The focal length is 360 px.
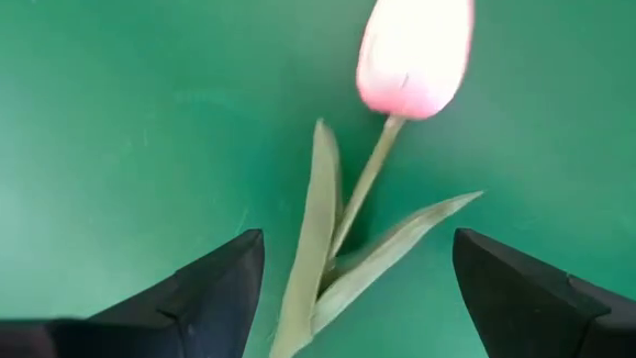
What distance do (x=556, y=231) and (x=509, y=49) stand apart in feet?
0.21

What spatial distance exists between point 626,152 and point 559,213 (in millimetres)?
29

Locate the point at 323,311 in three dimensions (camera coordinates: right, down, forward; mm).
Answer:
(2, 45, 119)

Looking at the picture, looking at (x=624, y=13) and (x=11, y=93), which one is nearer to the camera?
(x=624, y=13)

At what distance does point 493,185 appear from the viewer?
4.89 inches

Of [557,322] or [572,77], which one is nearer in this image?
[557,322]

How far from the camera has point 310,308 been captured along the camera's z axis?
12.0 centimetres

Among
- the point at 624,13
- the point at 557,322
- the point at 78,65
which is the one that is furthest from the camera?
the point at 78,65

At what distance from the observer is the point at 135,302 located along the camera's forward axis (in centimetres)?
6.3

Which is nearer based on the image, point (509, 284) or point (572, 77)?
point (509, 284)

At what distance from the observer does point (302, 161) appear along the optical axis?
0.436 feet

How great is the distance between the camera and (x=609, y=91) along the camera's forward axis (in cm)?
11.4

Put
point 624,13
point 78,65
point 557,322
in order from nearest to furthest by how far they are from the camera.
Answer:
1. point 557,322
2. point 624,13
3. point 78,65

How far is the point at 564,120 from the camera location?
0.12 m

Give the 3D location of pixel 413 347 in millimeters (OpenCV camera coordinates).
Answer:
(37, 66, 136)

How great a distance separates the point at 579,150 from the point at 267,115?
0.11 m

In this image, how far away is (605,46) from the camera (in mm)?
113

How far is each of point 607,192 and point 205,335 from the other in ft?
0.44

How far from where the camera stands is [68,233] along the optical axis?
0.15m

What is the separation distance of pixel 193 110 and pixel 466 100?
0.326 feet

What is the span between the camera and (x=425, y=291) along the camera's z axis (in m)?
0.13

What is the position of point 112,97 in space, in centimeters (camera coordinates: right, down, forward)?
(-8.0, -3.2, 14.0)

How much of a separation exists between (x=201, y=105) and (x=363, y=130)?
6.1 centimetres
